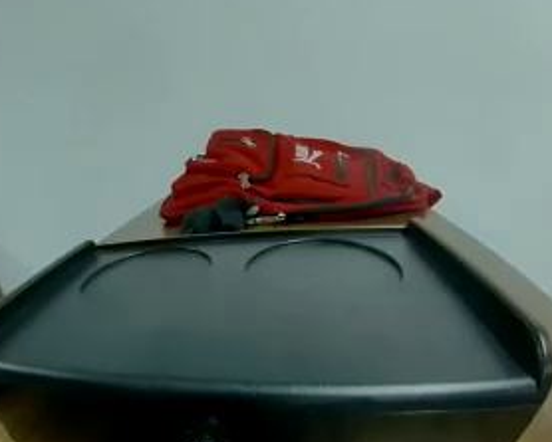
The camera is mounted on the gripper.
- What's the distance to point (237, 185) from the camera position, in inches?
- I'd say 20.7in.
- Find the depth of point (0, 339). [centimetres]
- Somewhere near 10.3cm.
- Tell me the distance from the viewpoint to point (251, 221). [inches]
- The depth is 18.5in.
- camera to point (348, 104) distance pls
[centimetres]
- About 81.6cm.
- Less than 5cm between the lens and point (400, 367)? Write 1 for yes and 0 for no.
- 0
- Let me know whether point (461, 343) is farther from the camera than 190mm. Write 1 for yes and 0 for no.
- 0
